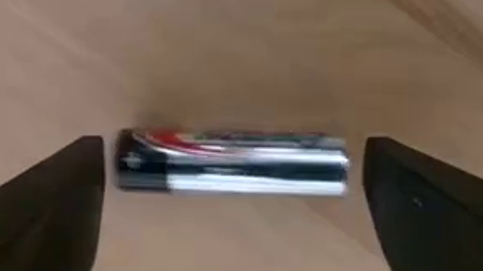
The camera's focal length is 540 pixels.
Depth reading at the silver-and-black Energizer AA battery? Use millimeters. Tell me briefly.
Approximately 117 mm.
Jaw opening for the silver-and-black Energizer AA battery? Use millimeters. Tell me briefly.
About 13 mm.
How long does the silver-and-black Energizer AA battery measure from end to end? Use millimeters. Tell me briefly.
50 mm or so.
